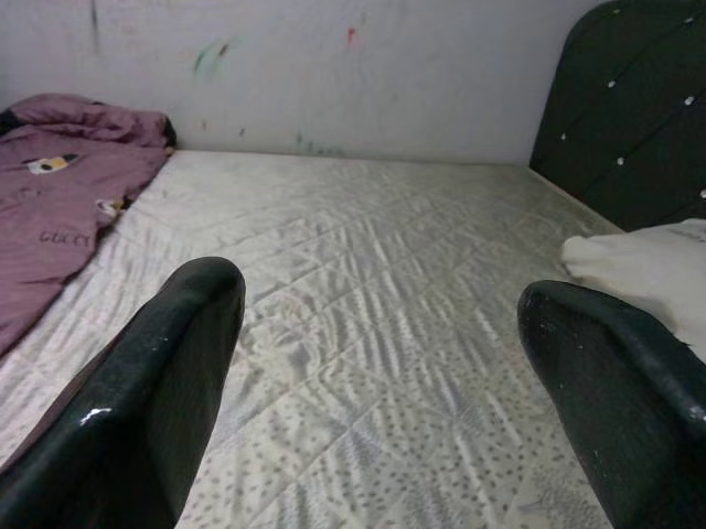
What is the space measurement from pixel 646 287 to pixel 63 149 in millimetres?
1418

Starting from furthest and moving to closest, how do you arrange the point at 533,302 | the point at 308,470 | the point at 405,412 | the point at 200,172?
the point at 200,172, the point at 405,412, the point at 308,470, the point at 533,302

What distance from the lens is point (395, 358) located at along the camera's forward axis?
678 mm

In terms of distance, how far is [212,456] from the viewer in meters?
0.510

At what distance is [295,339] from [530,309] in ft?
2.033

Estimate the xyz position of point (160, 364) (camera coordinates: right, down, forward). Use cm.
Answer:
(-2.8, 1.4, 6.4)

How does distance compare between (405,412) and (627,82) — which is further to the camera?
(627,82)

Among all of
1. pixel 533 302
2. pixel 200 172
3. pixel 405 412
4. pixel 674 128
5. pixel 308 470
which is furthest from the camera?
pixel 200 172

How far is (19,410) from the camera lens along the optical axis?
0.538 meters

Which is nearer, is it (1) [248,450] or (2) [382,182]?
(1) [248,450]

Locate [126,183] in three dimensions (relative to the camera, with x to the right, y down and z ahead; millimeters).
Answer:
(-556, -198, 1088)

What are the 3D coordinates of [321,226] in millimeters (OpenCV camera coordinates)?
(-77, -88, 1039)

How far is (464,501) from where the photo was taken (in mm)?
491

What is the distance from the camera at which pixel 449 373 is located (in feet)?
2.177

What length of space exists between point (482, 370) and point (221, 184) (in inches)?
33.31

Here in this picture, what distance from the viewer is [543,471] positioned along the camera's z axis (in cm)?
53.4

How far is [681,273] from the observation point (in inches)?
30.24

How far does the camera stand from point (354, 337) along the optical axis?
712 mm

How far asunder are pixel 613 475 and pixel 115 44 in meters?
1.552

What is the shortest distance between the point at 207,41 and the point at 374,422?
3.991 feet

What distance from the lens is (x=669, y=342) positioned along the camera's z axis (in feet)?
0.221

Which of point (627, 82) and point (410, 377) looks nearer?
point (410, 377)

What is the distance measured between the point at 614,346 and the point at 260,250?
87.9 cm
